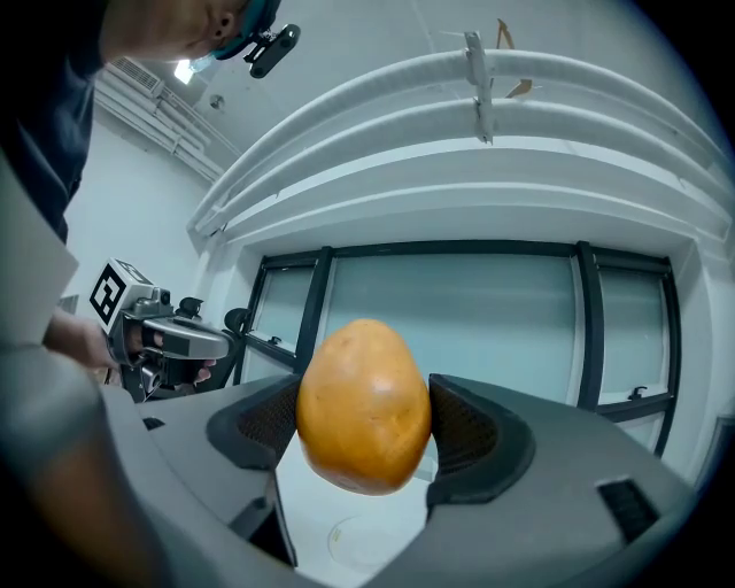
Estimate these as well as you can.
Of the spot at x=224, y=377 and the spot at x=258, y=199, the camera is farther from the spot at x=258, y=199.
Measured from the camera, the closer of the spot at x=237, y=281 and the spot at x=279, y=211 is the spot at x=279, y=211.
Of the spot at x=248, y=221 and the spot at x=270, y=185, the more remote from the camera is the spot at x=248, y=221.
